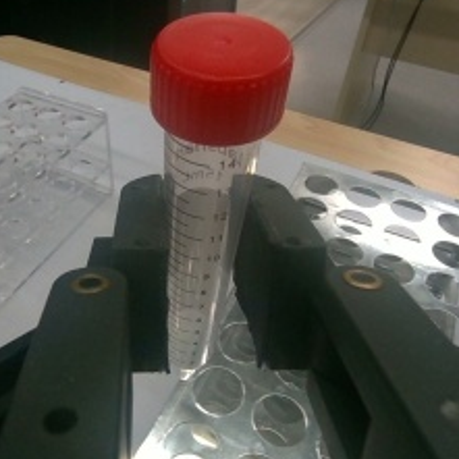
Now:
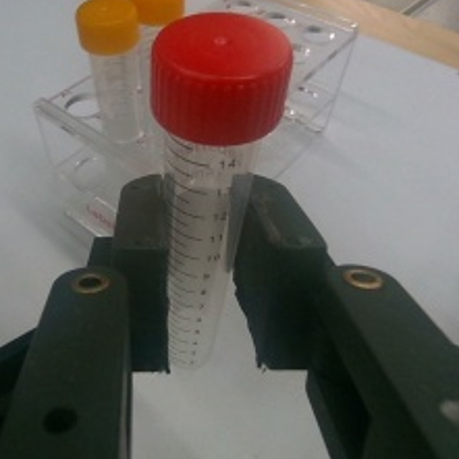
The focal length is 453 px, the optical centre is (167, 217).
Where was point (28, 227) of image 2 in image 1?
out of view
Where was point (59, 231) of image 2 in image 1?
out of view
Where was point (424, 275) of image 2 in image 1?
hidden
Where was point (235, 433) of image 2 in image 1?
hidden
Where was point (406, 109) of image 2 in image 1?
hidden
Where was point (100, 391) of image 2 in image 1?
on the gripper
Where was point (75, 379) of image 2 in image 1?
on the gripper
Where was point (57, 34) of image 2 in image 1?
out of view
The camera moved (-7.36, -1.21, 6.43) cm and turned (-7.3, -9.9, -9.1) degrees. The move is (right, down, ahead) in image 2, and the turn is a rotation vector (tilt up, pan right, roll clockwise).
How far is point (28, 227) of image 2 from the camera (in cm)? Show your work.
In image 1: out of view, so can't triangulate
Estimated depth ≈ 24.6 cm
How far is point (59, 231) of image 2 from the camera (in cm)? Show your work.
In image 1: out of view, so can't triangulate
Estimated depth ≈ 24.4 cm
